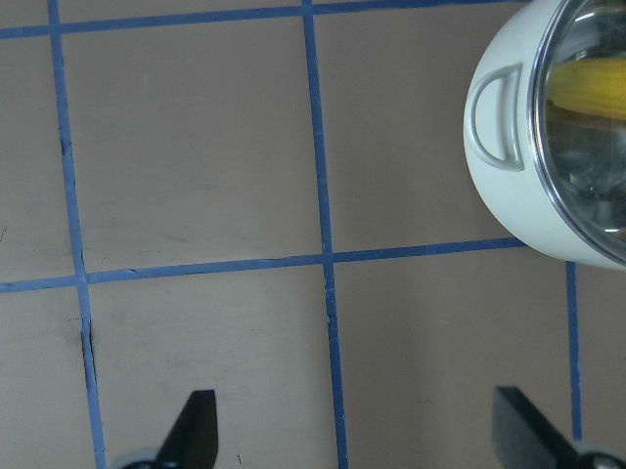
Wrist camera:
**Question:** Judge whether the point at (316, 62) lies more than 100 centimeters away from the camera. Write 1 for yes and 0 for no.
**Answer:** 0

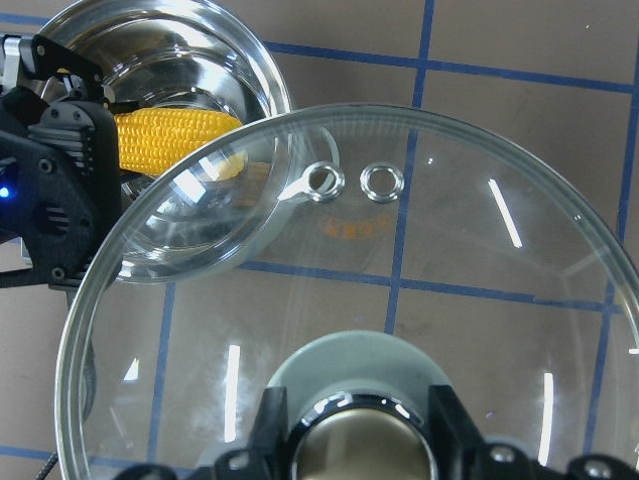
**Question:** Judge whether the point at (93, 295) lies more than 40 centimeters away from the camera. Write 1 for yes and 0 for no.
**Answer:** 0

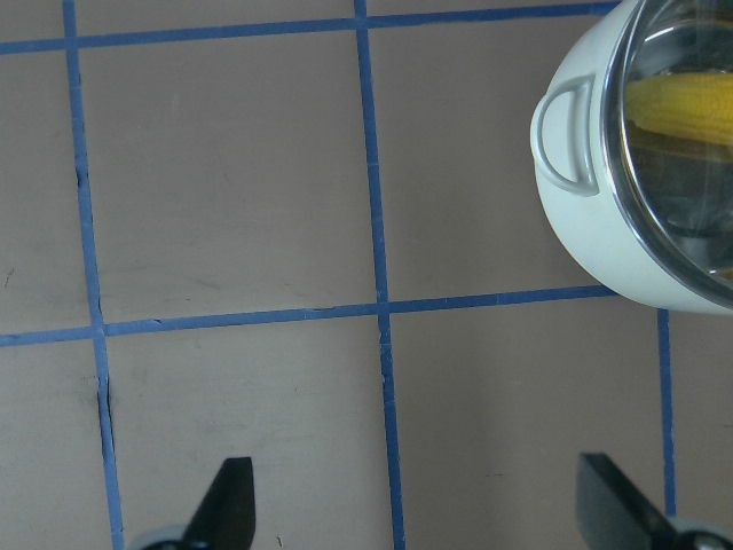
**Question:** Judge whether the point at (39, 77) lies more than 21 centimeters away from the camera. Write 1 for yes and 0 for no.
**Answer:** 1

